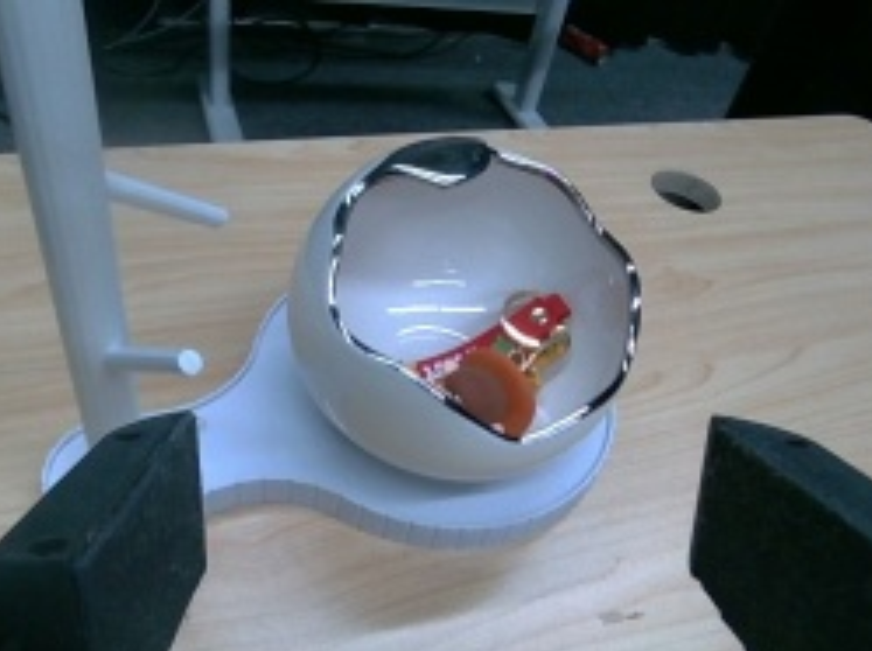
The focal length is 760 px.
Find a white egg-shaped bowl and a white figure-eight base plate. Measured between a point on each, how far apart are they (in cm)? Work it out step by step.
White egg-shaped bowl: at (457, 225), depth ≈ 32.4 cm
White figure-eight base plate: at (281, 460), depth ≈ 30.7 cm
Offset across the image ≈ 12.3 cm
Depth offset = 32.4 − 30.7 = 1.7 cm
Total distance = √(offset across the image² + depth offset²) = √(12.3² + 1.7²) = 12.4 cm
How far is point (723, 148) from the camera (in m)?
0.566
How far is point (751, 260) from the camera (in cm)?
47.6
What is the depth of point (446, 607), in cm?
29.3
